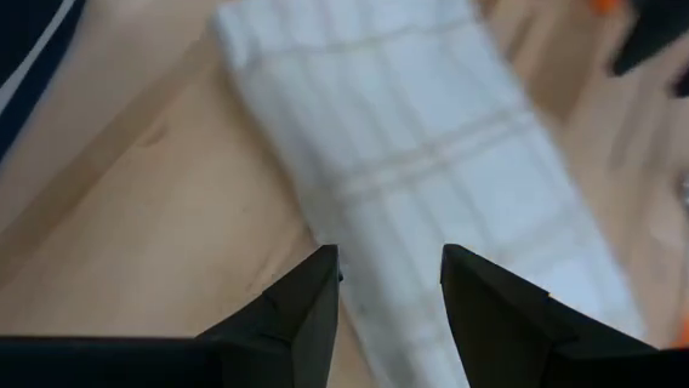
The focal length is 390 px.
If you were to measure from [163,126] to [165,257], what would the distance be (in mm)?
66

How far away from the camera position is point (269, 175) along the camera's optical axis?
0.209 meters

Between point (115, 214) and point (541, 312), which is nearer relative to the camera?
point (541, 312)

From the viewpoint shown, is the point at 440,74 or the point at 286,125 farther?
the point at 440,74

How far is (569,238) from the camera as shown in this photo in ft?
0.682

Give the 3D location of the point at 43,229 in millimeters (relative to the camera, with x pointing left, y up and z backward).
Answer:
(133, -16, -171)

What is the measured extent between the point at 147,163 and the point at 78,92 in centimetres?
4.8

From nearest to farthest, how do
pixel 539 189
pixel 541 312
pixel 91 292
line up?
pixel 541 312, pixel 91 292, pixel 539 189

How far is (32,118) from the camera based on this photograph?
180 mm

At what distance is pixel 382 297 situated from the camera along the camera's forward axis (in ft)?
0.560

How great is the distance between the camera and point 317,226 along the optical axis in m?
0.198

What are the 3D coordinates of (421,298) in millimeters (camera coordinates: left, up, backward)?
(-33, -45, -168)

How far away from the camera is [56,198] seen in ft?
0.575

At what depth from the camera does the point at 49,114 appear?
18.3 cm

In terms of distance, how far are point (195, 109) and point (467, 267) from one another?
17.0cm

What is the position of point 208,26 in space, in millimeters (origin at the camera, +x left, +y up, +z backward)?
(77, 94, -219)

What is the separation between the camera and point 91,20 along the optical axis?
7.88 inches

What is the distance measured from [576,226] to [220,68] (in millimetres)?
213

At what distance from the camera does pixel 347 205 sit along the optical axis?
177 millimetres

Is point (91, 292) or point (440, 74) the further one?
point (440, 74)

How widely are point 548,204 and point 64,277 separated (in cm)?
23.6

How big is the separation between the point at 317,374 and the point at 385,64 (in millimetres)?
167

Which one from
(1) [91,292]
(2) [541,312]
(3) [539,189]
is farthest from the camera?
(3) [539,189]
